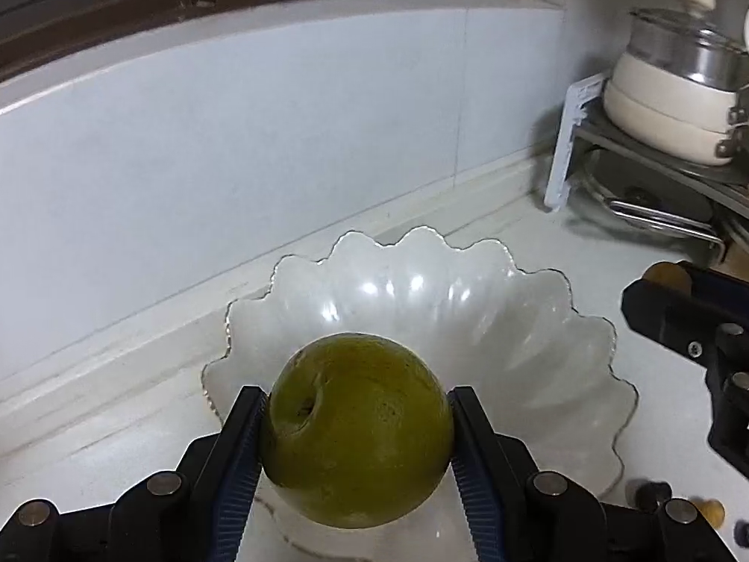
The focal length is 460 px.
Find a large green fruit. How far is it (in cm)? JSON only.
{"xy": [357, 430], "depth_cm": 8.9}
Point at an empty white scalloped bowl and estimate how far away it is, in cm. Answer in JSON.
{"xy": [524, 310], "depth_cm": 35.9}
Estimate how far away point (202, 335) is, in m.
0.369
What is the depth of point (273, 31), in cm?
28.2
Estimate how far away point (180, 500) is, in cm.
7.0
